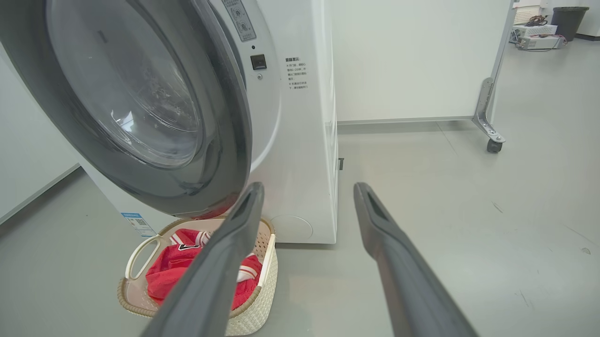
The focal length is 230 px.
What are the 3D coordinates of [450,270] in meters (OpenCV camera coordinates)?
(0.345, 0.195, 0.513)

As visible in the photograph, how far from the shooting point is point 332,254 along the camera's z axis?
1.951 feet

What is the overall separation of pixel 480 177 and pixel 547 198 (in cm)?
17.8

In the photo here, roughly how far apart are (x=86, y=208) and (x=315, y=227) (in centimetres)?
99.1

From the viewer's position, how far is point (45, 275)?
2.151 feet

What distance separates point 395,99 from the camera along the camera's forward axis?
3.016 ft

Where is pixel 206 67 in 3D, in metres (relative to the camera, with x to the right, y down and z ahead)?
(-0.098, -0.125, 0.239)

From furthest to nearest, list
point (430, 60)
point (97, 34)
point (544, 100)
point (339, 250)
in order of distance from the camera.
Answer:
point (544, 100)
point (430, 60)
point (339, 250)
point (97, 34)

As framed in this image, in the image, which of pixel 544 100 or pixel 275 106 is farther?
pixel 544 100

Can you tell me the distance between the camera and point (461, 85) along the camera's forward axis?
2.786ft

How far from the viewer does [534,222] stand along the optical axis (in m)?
0.574

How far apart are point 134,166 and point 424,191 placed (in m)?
0.787

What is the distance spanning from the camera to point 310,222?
54.4cm

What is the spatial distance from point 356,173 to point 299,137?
49.7cm

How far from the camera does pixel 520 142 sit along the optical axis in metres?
0.850

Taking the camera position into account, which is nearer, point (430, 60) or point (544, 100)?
point (430, 60)

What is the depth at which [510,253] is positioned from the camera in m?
0.519
